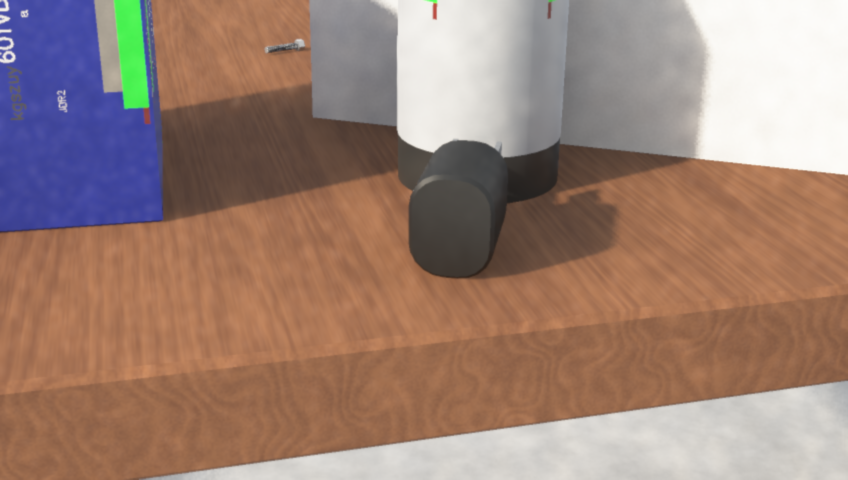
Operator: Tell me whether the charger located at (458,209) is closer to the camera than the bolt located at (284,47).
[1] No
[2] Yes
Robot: 2
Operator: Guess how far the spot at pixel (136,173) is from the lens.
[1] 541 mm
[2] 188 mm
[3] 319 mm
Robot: 3
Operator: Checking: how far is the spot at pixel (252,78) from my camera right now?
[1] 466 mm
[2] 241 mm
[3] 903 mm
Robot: 1
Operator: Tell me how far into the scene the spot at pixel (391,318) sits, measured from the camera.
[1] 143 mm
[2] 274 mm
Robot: 2
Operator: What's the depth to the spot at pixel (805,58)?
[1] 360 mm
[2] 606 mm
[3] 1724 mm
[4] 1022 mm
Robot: 1
